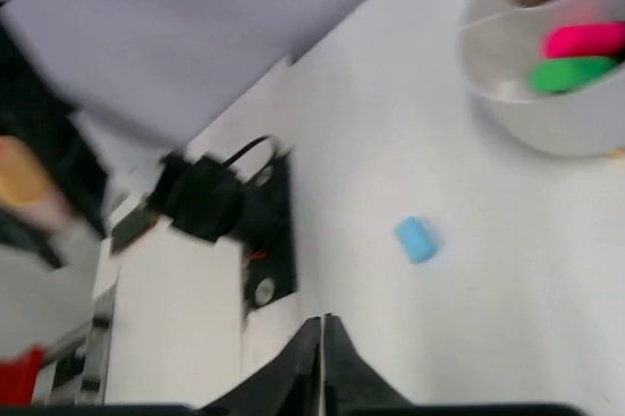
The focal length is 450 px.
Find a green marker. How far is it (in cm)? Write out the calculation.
Position in the image: (559, 74)
Endpoints: (528, 77), (606, 72)
Size in pixels = sqrt((606 - 528)^2 + (77 - 72)^2) = 78 px
Actual size ≈ 3.9 cm
Distance from the camera = focal length * actual size / size in pixels = 450 * 3.9 / 78 = 22.5 cm
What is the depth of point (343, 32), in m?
0.587
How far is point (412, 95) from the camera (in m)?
0.463
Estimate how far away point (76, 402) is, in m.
0.788
